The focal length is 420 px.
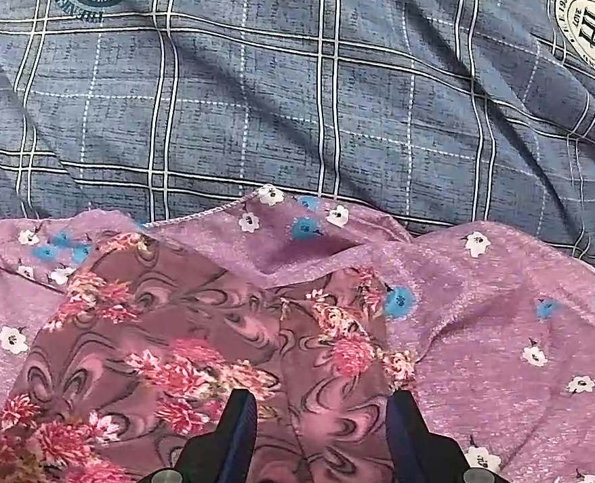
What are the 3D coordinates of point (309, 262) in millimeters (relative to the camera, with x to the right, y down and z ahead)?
(9, 17, 330)

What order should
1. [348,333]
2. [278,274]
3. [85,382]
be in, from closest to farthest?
[85,382], [348,333], [278,274]

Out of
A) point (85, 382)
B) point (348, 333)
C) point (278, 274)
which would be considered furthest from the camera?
point (278, 274)

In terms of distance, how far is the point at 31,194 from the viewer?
34.8 centimetres

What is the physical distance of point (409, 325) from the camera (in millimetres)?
281

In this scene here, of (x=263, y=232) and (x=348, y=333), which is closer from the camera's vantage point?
(x=348, y=333)

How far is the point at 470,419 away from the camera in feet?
0.719

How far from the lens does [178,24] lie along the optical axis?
1.104 feet

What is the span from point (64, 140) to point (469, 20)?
1.307 ft

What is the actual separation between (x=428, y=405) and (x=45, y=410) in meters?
0.210

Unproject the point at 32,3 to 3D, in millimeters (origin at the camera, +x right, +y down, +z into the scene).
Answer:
(-278, -260, 320)

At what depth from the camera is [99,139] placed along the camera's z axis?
0.349m

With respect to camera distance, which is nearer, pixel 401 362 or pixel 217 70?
pixel 401 362

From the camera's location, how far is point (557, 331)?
0.281 meters

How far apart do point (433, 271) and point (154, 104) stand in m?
0.281

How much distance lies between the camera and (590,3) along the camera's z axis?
35.7 cm

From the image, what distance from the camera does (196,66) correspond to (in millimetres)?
349

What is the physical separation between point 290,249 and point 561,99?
32.2cm

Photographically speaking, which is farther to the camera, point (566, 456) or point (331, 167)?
point (331, 167)

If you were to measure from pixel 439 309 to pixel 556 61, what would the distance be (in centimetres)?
29.8

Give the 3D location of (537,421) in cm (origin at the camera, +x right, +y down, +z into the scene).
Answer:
(15.0, 10.9, 21.1)

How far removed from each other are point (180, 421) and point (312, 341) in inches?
3.54

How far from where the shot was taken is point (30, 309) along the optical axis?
258 mm
